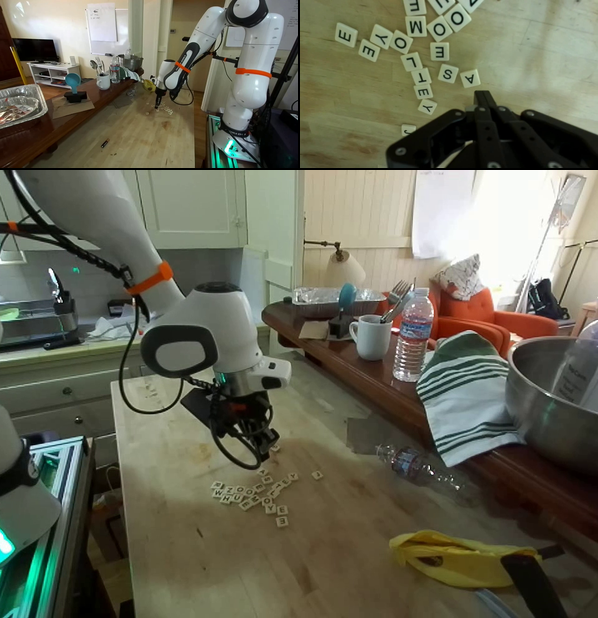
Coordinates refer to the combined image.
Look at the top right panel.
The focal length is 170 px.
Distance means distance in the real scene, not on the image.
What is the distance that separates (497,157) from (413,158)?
4.1 centimetres

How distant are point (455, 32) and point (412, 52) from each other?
0.048 metres

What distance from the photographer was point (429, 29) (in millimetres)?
161

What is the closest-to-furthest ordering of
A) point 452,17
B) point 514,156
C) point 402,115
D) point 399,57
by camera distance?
point 514,156 < point 452,17 < point 399,57 < point 402,115

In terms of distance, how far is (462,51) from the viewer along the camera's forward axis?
0.174m

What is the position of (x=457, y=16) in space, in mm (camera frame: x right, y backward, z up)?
(6, -154, 61)

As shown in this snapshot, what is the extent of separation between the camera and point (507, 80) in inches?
7.41

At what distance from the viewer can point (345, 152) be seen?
0.876 feet

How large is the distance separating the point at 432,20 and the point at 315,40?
0.409 feet

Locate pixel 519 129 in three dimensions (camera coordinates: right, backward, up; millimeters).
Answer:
(39, -96, -25)

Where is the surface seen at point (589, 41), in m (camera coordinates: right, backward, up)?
(0.132, -0.162, 0.041)

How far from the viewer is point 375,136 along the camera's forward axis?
0.807 feet

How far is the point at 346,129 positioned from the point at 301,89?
0.246 feet

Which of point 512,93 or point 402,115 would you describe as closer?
point 512,93

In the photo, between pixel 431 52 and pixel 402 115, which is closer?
pixel 431 52

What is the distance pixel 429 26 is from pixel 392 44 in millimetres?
42

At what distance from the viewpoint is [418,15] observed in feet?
0.516

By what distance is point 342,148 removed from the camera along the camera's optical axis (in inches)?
10.40

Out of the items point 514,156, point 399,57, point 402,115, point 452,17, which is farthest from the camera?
point 402,115

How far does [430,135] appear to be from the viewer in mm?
97

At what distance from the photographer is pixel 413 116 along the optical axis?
222mm

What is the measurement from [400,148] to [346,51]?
14.4 cm

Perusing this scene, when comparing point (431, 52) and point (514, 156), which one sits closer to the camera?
point (514, 156)
